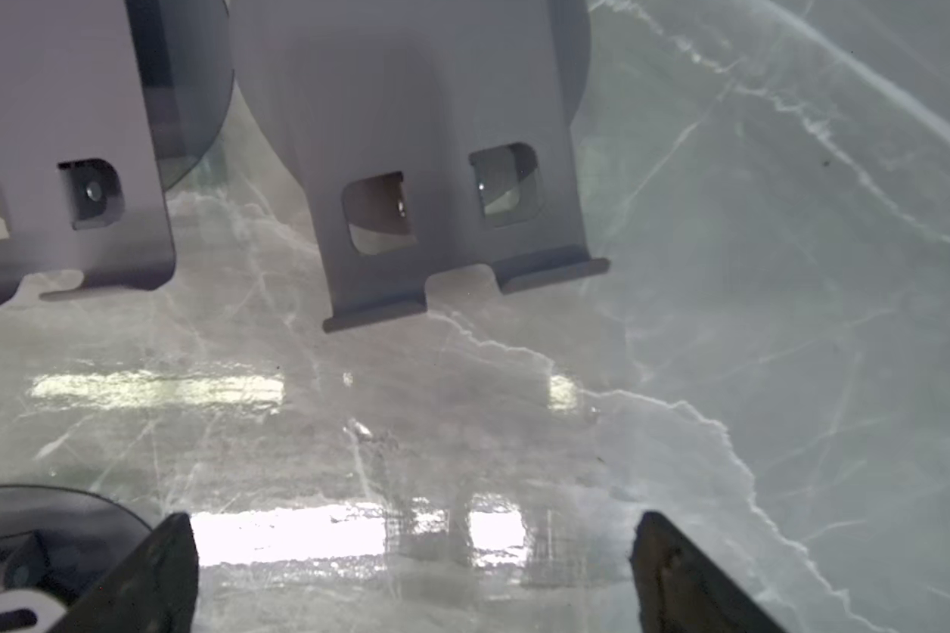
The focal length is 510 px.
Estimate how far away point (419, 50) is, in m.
0.111
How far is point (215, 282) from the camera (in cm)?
13.6
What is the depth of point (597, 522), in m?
0.144
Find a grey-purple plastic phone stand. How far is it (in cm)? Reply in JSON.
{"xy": [408, 10], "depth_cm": 11.0}
